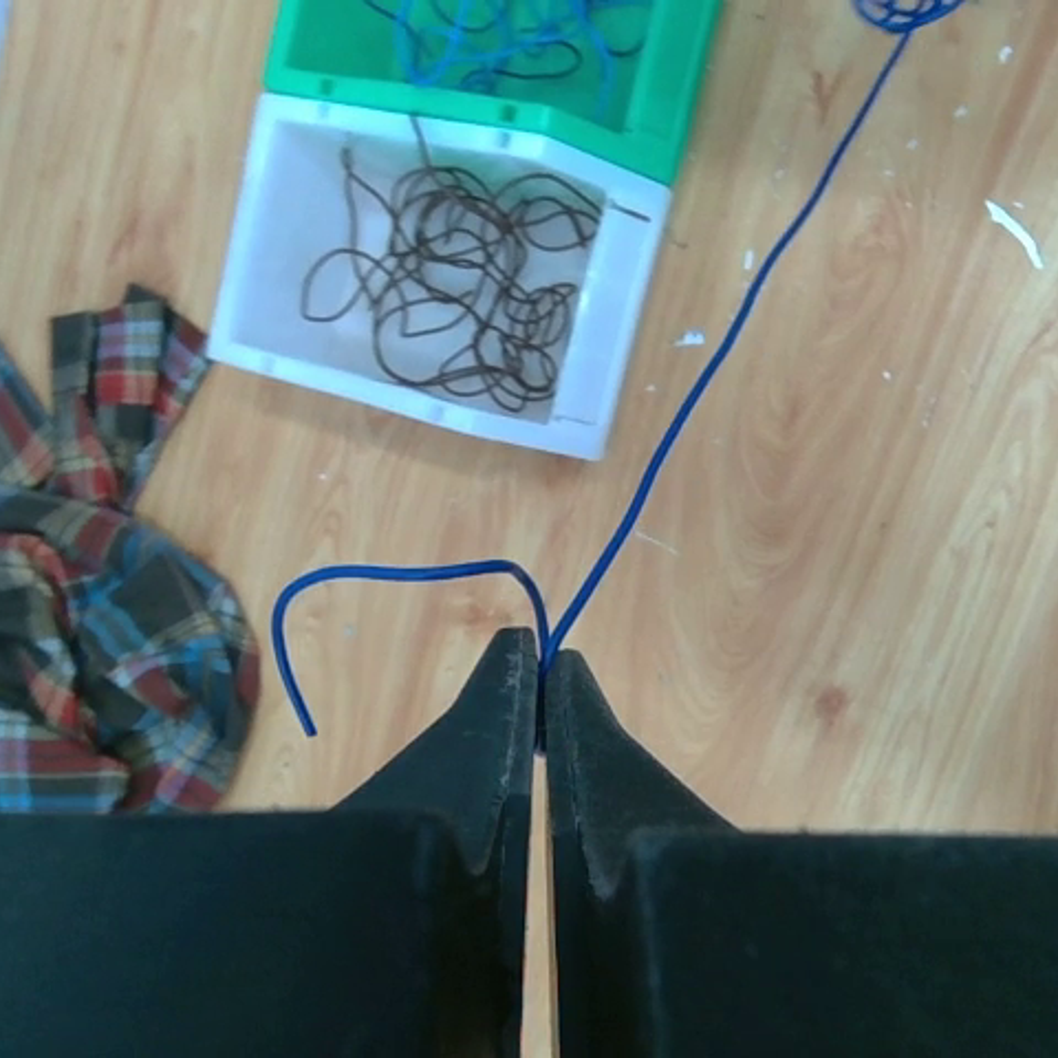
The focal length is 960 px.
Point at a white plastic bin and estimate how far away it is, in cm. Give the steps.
Position in the image: (292, 210)
Endpoints: (235, 225), (638, 314)
Size in the image = √((638 − 235)² + (314 − 225)²) = 413 px
Actual size ≈ 18.4 cm
Distance from the camera = focal length × actual size / size in the image = 960 × 18.4 / 413 = 42.8 cm
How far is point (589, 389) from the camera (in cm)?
41.1
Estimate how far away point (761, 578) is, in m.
0.425
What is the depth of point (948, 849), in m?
0.034
